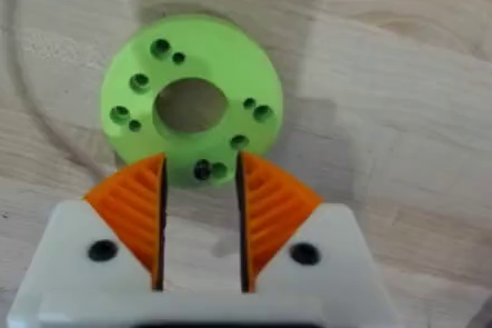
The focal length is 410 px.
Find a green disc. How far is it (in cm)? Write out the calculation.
Position in the image: (193, 47)
Endpoints: (121, 157), (258, 46)
Apparent size = √((258 − 121)² + (157 − 46)²) = 176 px
Physical size ≈ 8.6 cm
Distance = focal length × physical size / apparent size = 410 × 8.6 / 176 = 20.0 cm
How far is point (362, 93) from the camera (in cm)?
21.5
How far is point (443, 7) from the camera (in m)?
0.195
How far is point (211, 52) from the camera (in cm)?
18.5
